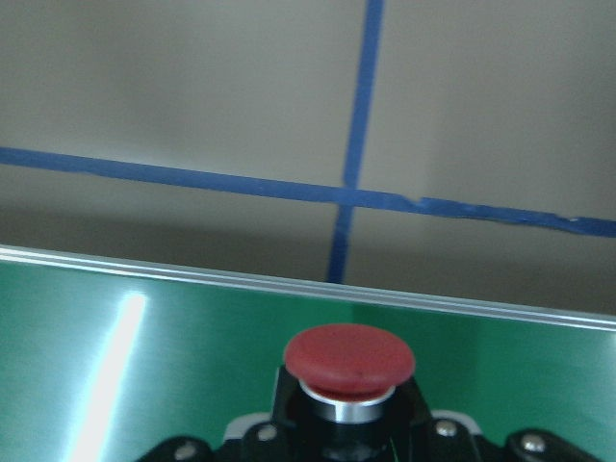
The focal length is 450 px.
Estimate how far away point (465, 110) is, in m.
0.253
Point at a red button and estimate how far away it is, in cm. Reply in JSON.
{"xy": [348, 358], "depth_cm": 13.8}
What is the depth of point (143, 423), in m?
0.207
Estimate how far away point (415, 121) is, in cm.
25.5
